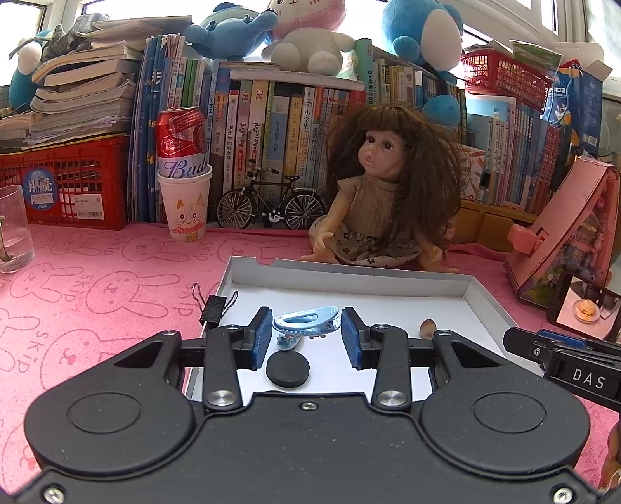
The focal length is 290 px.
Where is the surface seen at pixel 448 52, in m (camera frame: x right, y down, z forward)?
(0.266, -0.366, 0.416)

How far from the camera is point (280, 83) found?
0.395 meters

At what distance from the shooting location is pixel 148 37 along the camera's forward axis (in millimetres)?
308

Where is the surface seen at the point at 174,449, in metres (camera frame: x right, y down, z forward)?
(-0.025, 0.039, 0.040)

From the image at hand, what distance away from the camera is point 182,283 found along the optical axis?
294 mm

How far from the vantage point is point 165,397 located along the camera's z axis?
0.179 feet

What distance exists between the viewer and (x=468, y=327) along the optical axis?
28.4 cm

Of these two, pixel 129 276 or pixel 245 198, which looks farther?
pixel 245 198

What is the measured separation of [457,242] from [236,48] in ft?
1.685

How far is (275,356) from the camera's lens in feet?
0.696

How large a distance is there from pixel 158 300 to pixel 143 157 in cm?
24.0

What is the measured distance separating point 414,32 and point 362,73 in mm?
131

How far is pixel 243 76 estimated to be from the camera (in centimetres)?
36.9

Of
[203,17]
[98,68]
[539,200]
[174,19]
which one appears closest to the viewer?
[98,68]

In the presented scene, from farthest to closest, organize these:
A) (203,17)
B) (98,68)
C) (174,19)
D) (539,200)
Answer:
(539,200), (203,17), (174,19), (98,68)

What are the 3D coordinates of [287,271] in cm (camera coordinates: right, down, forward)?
(-2.2, 2.9, 30.7)

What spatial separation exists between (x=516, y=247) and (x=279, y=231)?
1.211 feet

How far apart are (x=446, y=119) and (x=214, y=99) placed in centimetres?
37.3

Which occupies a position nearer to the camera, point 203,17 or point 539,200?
point 203,17

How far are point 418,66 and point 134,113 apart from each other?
0.491 meters

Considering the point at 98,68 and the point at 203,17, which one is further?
the point at 203,17

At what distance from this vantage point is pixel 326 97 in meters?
0.409

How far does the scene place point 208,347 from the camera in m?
0.084
